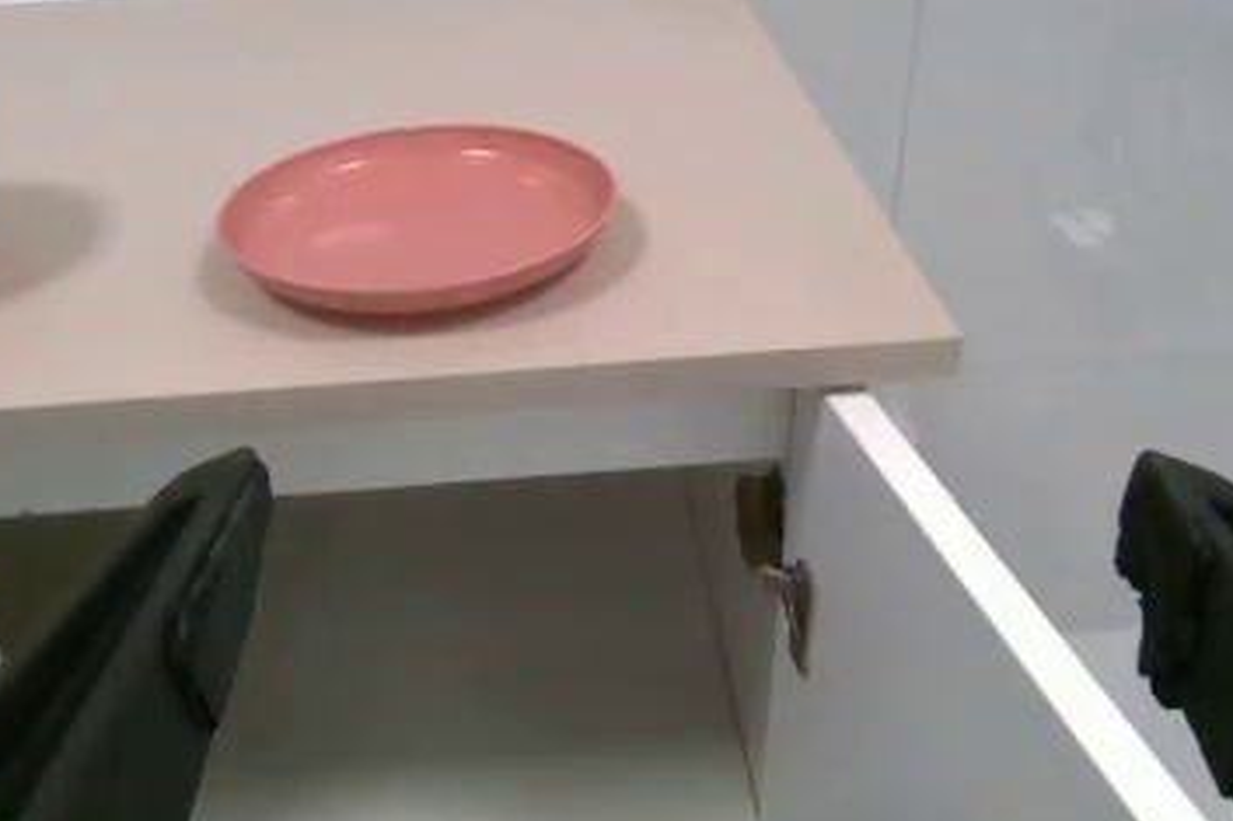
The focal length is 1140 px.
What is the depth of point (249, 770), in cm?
71.4
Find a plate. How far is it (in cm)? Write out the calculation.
Position in the image: (406, 221)
Edge pixels: (226, 244), (615, 196)
Span in the image = sqrt((615 - 226)**2 + (244 - 196)**2) = 392 px
Physical span ~ 16.3 cm
Distance from the camera = focal length * physical span / span in the image = 1140 * 16.3 / 392 = 47.4 cm
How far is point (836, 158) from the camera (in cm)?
54.9
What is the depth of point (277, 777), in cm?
70.9
